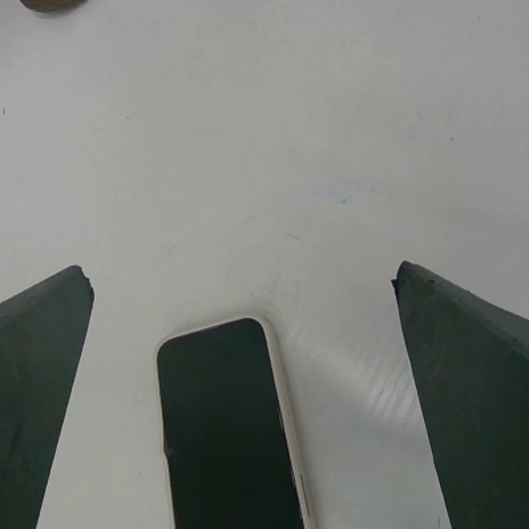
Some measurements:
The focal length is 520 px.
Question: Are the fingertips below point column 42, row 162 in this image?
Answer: yes

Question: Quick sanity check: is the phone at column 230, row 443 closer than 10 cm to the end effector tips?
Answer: no

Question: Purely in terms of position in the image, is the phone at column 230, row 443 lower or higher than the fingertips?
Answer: lower

